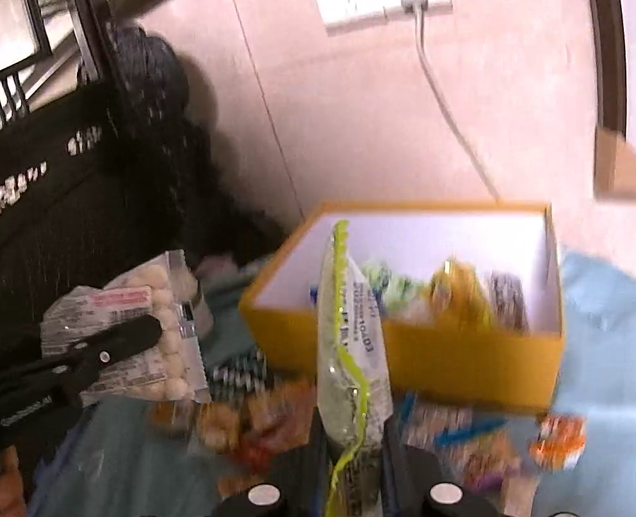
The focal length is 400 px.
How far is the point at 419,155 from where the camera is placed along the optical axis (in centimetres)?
53.5

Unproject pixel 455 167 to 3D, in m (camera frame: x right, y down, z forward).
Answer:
(0.189, -0.133, 0.524)

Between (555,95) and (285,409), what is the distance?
0.50 m

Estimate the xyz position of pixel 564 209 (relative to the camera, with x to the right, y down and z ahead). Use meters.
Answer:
(0.345, -0.083, 0.480)

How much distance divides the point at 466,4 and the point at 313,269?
41.1 centimetres

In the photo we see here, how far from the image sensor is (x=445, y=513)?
2.40 inches

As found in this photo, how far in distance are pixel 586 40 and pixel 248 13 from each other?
452 millimetres

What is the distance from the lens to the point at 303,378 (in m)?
0.44

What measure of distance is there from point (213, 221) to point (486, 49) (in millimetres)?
496

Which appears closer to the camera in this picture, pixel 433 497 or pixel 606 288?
pixel 433 497

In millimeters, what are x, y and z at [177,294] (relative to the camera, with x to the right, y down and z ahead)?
(-82, 19, 218)

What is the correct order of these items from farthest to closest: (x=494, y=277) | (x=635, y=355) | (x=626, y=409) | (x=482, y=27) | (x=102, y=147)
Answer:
(x=102, y=147) → (x=494, y=277) → (x=482, y=27) → (x=635, y=355) → (x=626, y=409)

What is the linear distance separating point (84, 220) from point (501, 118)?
60.3 centimetres

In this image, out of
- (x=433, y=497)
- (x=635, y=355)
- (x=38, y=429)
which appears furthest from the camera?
(x=635, y=355)

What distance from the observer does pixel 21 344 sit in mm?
182

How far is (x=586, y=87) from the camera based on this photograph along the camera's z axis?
374mm

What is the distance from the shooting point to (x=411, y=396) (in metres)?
0.37

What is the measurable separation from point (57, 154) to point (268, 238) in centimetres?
36.8

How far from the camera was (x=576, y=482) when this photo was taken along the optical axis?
249 mm

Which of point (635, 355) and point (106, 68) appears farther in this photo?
point (106, 68)

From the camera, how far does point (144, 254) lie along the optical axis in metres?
0.63

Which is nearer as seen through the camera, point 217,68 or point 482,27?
point 482,27

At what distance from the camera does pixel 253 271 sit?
613 mm
